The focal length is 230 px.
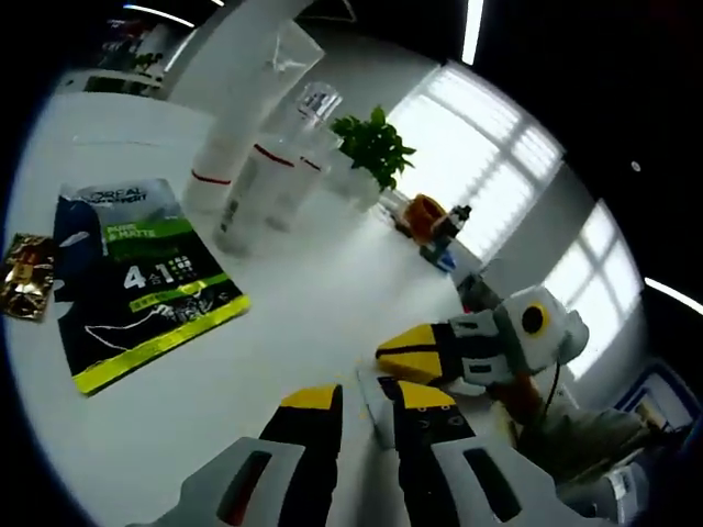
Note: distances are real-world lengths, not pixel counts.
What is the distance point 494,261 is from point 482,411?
7.244 ft

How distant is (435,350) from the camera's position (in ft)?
0.556

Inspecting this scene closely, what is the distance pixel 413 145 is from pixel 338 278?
2.265m

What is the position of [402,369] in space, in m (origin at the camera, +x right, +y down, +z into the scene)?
(0.029, 0.068, 0.161)

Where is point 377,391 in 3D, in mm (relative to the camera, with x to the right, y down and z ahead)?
(10, 80, 149)

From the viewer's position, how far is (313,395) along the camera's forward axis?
0.281 ft

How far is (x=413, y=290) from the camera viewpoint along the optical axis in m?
0.407

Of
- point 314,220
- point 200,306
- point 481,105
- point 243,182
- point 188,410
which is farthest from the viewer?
point 481,105

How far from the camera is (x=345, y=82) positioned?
1.911m

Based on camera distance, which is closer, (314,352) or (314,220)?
(314,352)

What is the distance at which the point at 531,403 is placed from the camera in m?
0.215

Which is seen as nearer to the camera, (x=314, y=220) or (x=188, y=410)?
(x=188, y=410)

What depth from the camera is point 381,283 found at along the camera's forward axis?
0.327 m

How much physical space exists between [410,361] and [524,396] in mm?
205

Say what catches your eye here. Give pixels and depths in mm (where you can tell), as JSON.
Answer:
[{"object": "potted plant", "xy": [374, 148], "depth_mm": 786}, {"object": "red-banded bottle", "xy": [258, 191], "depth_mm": 142}, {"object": "small gold sachet", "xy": [28, 288]}, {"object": "white table", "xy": [319, 286], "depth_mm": 213}, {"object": "clear sachet", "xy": [374, 397]}, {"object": "black-and-green sachet pack", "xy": [137, 279]}]

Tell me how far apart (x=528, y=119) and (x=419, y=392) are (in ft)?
9.685

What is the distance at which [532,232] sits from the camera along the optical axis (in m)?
1.886

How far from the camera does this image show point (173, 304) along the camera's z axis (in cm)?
9.1
